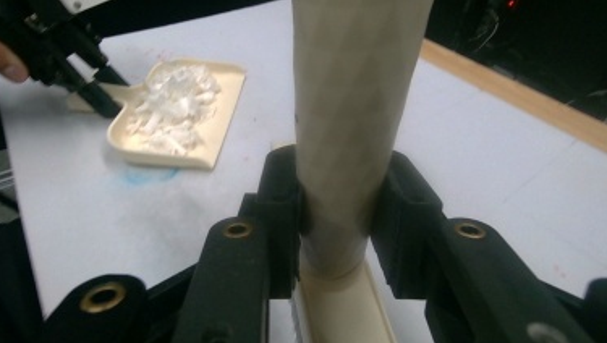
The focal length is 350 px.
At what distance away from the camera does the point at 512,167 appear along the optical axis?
1.135ft

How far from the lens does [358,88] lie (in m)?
0.066

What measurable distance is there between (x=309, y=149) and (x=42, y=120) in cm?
40.3

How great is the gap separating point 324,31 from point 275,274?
54mm

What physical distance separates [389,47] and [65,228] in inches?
11.87

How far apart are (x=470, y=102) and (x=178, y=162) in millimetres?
342

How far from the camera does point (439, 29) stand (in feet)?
5.084

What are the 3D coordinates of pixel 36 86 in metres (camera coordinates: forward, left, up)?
(0.411, 0.315, 0.100)

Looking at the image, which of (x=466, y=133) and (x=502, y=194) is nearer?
(x=502, y=194)

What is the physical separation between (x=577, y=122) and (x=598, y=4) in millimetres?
1365

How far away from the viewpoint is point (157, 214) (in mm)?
288

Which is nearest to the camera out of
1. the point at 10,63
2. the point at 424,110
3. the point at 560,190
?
the point at 10,63

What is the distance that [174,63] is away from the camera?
420 mm

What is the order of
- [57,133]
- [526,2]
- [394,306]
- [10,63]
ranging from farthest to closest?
1. [526,2]
2. [57,133]
3. [10,63]
4. [394,306]

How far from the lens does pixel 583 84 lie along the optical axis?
147.7cm

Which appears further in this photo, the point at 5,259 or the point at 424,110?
the point at 424,110

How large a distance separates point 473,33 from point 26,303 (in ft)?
6.361

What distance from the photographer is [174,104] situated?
14.29 inches

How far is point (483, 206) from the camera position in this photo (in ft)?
1.015

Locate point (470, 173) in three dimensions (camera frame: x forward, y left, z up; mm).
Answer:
(337, -161, -2)

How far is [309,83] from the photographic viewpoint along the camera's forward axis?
7.0 cm

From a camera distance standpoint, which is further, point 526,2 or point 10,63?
point 526,2

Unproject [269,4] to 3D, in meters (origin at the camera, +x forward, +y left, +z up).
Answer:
(0.625, 0.061, 0.301)
